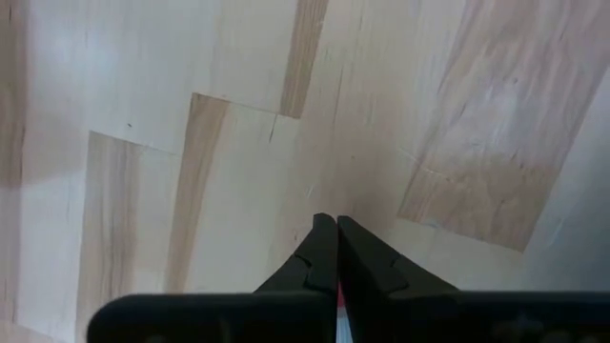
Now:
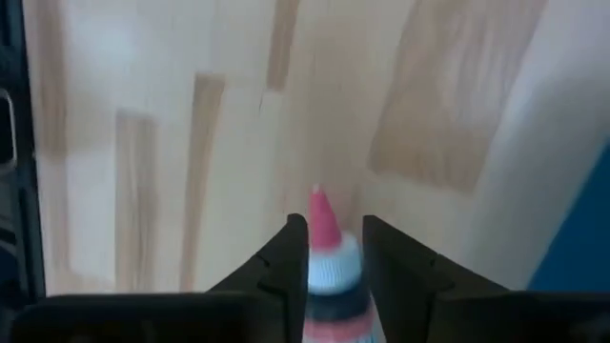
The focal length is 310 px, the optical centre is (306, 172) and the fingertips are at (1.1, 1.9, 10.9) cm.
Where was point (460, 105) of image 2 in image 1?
[516, 143]
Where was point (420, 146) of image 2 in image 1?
[465, 189]
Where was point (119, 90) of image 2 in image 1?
[94, 111]
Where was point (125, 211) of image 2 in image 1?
[93, 253]
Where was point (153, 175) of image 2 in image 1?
[132, 212]
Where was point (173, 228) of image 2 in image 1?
[153, 271]
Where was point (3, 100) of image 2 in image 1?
out of view
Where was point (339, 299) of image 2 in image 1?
out of view
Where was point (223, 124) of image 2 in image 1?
[224, 154]
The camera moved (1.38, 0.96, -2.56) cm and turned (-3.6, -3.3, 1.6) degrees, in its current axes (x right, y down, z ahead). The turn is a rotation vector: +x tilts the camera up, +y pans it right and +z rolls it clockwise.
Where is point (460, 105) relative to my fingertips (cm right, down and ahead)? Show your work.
Same point in image 1: (516, 143)
Lens distortion: small
With the camera's turn undone = (516, 143) rotated by (3.6, 3.3, -1.6) degrees = (544, 115)
Parallax in x = 544 - 460 = 84 px
Pixels from centre = 544 - 306 = 238 px
Depth = (focal length * move right - pixels from centre * move ahead) / parallax = (310 * 1.38 - 238 * (-2.56)) / 84 = (427.8 - (-609.28)) / 84 = 1037.08 / 84 = 12.3 cm
Right of the camera = (x - centre x) * depth / focal length = (460 - 306) * 12.3 / 310 = 6.1 cm
Down from the camera = (y - centre y) * depth / focal length = (105 - 172) * 12.3 / 310 = -2.7 cm
Offset = (right, down, depth) - fingertips = (6.1, -2.7, 12.3) - (1.1, 1.9, 10.9) = (5.0, -4.6, 1.4) cm
Between the fingers? no
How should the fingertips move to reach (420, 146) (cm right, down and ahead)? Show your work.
Same point in image 1: (465, 189)
Lens distortion: small
With the camera's turn undone = (465, 189) rotated by (3.6, 3.3, -1.6) degrees = (488, 165)
Parallax in x = 488 - 420 = 68 px
Pixels from centre = 488 - 306 = 182 px
Depth = (focal length * move right - pixels from centre * move ahead) / parallax = (310 * 1.38 - 182 * (-2.56)) / 68 = (427.8 - (-465.92)) / 68 = 893.72 / 68 = 13.1 cm
Right of the camera = (x - centre x) * depth / focal length = (420 - 306) * 13.1 / 310 = 4.8 cm
Down from the camera = (y - centre y) * depth / focal length = (146 - 172) * 13.1 / 310 = -1.1 cm
Offset = (right, down, depth) - fingertips = (4.8, -1.1, 13.1) - (1.1, 1.9, 10.9) = (3.7, -3.0, 2.2) cm
Between the fingers? no
